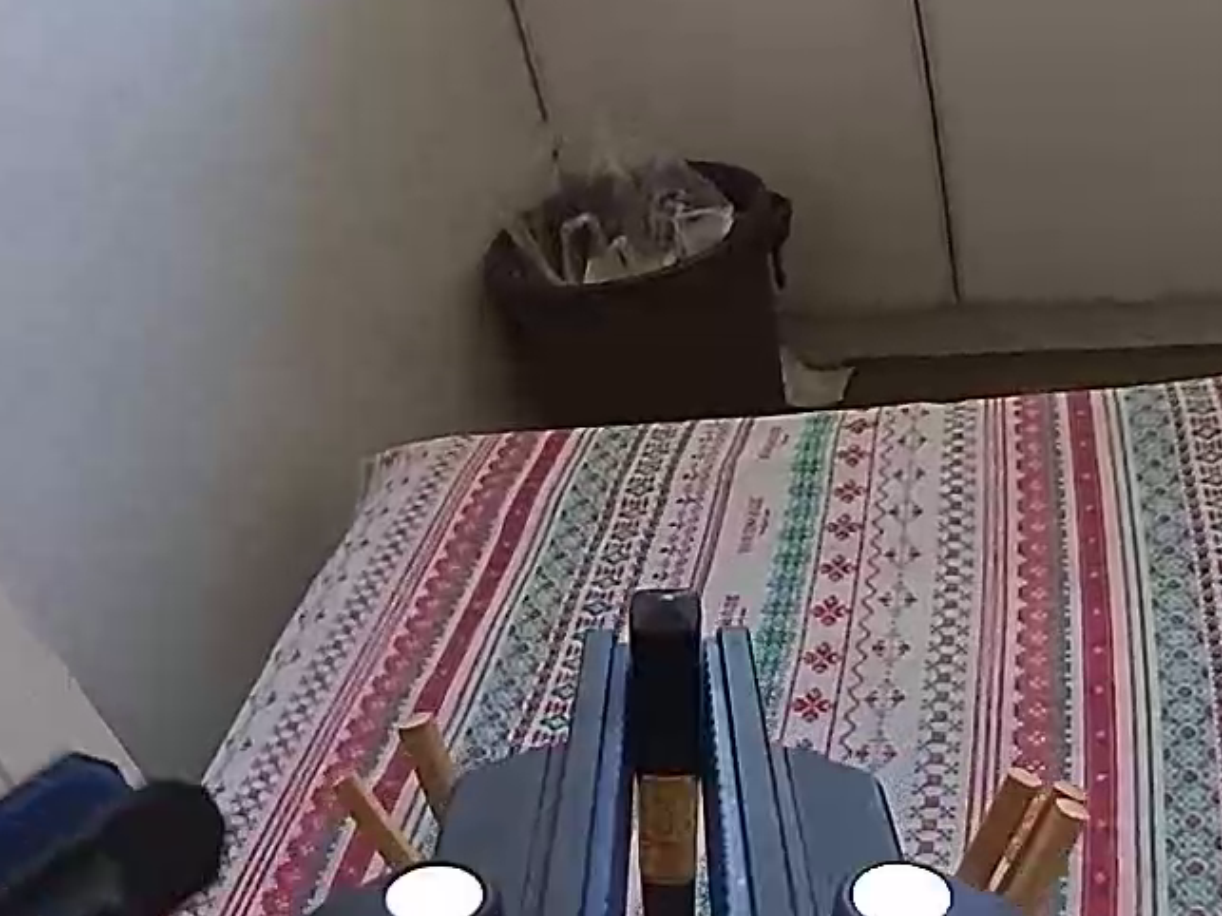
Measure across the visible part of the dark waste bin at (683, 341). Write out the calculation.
Actual size ≈ 25.9 cm
Edges: (490, 301), (780, 284)
Size in the image = √((780 − 490)² + (301 − 284)²) = 290 px
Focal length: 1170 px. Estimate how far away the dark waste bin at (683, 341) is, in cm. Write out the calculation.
Distance from the camera = focal length × actual size / size in the image = 1170 × 25.9 / 290 = 104.5 cm
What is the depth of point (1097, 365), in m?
1.152
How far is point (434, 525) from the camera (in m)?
0.668
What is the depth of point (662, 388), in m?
1.020
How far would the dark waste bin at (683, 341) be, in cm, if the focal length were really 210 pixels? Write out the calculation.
Distance from the camera = focal length × actual size / size in the image = 210 × 25.9 / 290 = 18.8 cm
